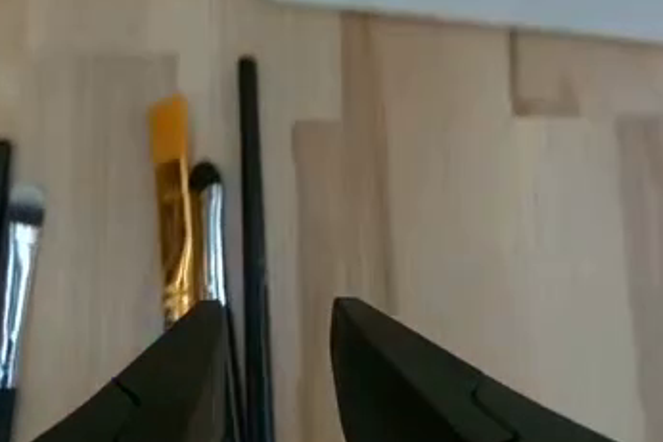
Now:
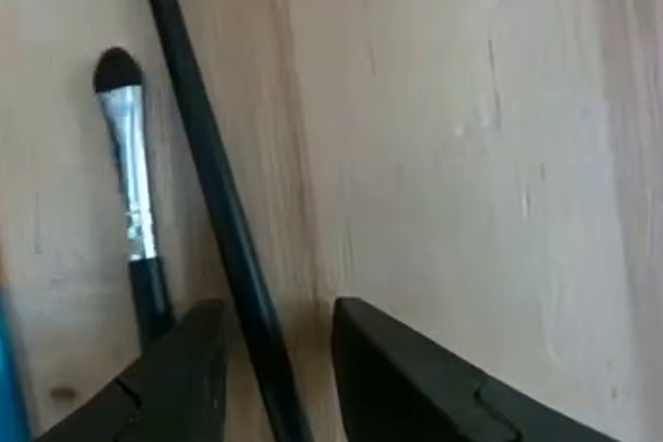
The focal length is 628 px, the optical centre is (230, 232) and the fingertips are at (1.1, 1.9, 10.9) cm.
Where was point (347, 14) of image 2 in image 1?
[428, 154]
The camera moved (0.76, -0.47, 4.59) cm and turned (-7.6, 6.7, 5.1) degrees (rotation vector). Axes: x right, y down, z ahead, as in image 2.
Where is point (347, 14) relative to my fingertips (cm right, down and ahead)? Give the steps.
In image 1: (428, 154)
Lens distortion: small
With the camera's turn undone = (428, 154) rotated by (7.6, -6.7, -5.1) degrees = (343, 57)
Parallax in y = 57 - 14 = 43 px
Pixels from centre = 57 - 232 = -175 px
Depth = (focal length × move down - pixels from centre × move ahead) / parallax = (628 × (-0.47) - (-175) × 4.59) / 43 = (-295.16 - (-803.25)) / 43 = 508.09 / 43 = 11.8 cm
Right of the camera = (x - centre x) × depth / focal length = (347 - 230) × 11.8 / 628 = 2.2 cm
Down from the camera = (y - centre y) × depth / focal length = (14 - 232) × 11.8 / 628 = -4.1 cm
Offset = (right, down, depth) - fingertips = (2.2, -4.1, 11.8) - (1.1, 1.9, 10.9) = (1.1, -6.0, 0.9) cm
Would closing now pinch that exact spot? no
